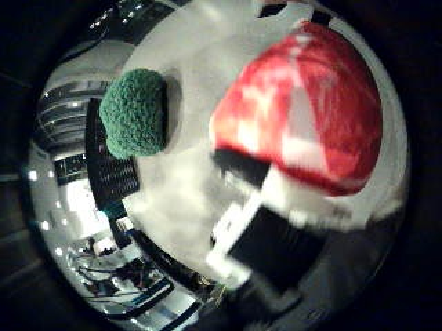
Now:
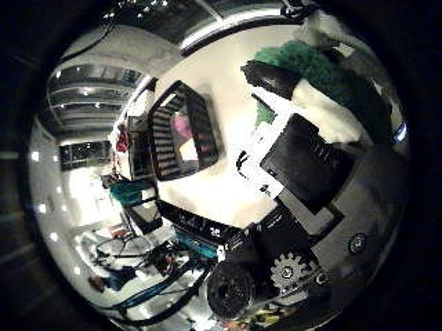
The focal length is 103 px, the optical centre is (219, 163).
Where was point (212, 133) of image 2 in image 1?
hidden
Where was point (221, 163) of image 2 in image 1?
[141, 190]
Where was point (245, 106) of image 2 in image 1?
hidden
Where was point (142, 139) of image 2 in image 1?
hidden
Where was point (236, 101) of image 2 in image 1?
hidden
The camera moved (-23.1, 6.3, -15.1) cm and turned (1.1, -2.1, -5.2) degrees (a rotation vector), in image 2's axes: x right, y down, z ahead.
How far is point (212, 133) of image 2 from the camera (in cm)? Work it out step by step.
Match in image 1: hidden, so can't triangulate
Estimated depth ≈ 39.9 cm
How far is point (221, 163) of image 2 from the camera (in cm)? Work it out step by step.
Match in image 1: (141, 190)
Lens distortion: too large to triangulate
Estimated depth ≈ 40.9 cm
